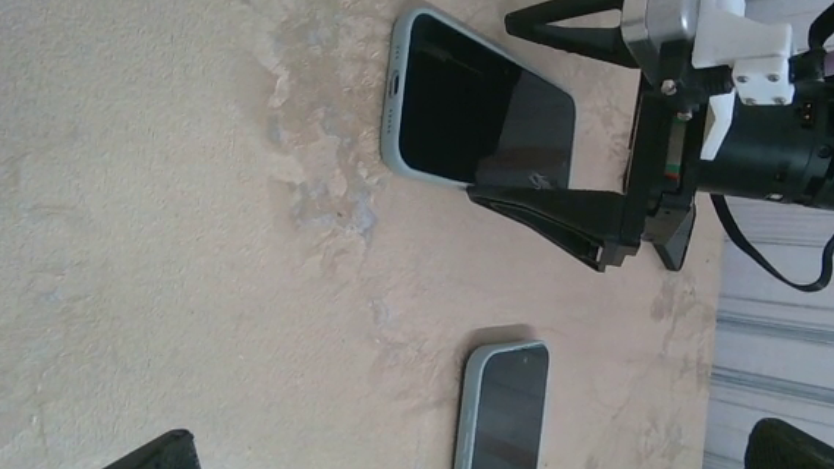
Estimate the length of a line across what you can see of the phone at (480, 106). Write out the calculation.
Actual size ≈ 7.2 cm
Endpoints: (471, 183), (488, 41)
Size in the image = √((488 − 471)² + (183 − 41)²) = 143 px
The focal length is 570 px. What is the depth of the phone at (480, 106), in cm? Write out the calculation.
Depth = focal length × actual size / size in the image = 570 × 7.2 / 143 = 28.7 cm
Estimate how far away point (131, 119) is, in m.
0.170
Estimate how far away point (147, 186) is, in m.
0.176
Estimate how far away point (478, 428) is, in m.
0.306
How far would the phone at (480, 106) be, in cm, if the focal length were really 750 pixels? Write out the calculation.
Depth = focal length × actual size / size in the image = 750 × 7.2 / 143 = 37.8 cm
